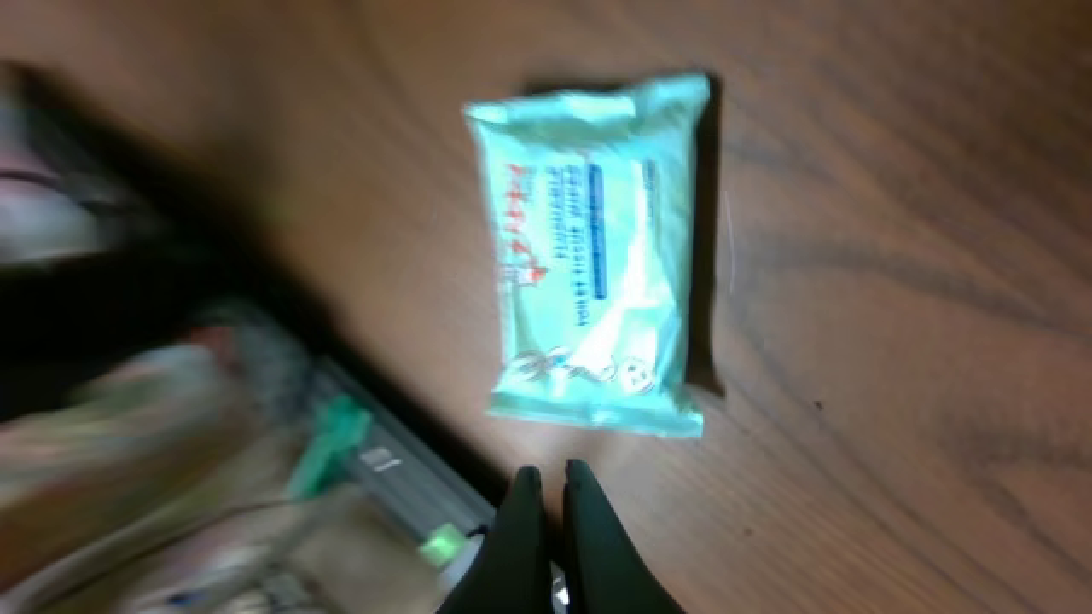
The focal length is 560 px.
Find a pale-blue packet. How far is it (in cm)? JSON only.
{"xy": [586, 152], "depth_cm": 18.4}
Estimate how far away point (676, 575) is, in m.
0.257
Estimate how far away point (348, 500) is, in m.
0.321
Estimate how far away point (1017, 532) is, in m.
0.184
